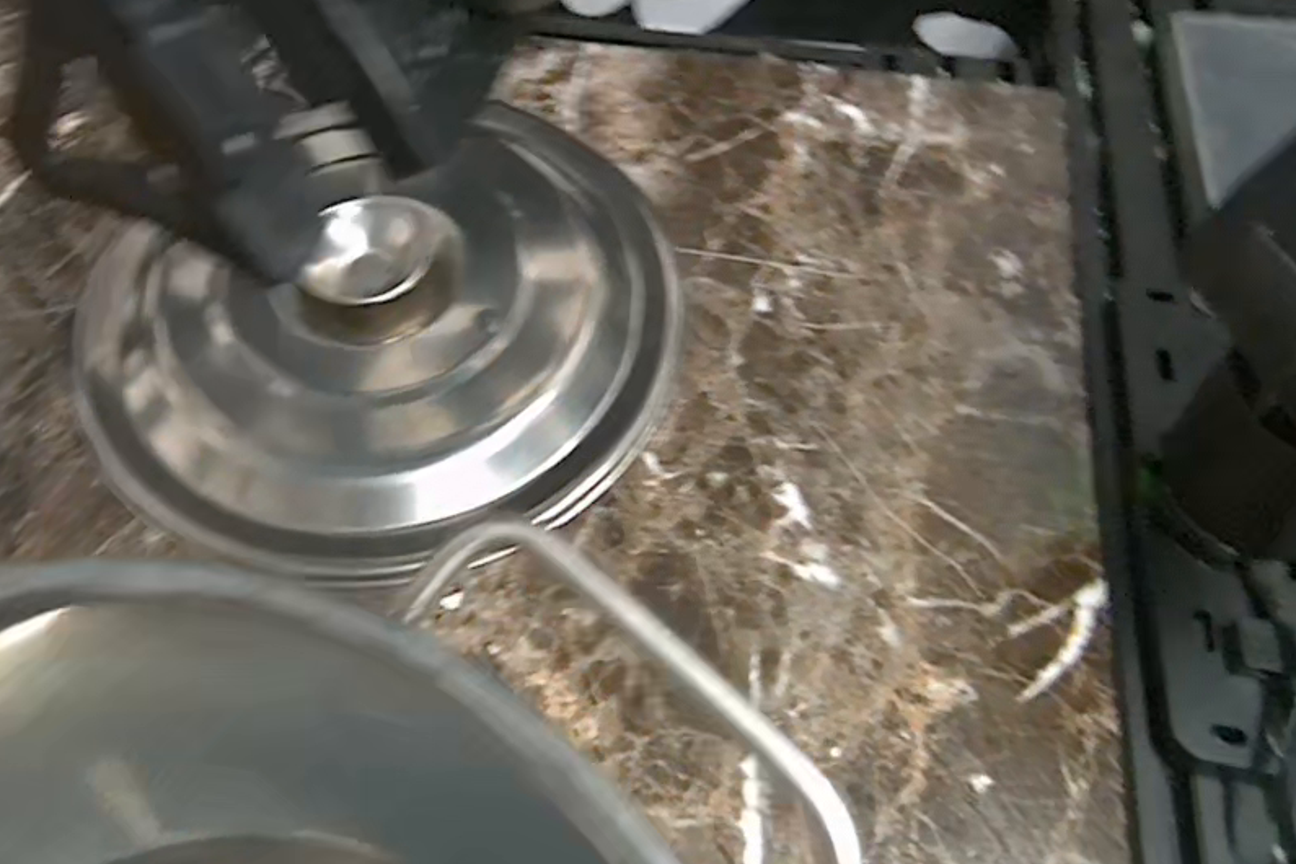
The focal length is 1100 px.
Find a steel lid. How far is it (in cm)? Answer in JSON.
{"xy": [442, 385], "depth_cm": 44.3}
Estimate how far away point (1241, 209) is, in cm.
31.5
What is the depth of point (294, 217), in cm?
20.1
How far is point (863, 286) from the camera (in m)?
0.48
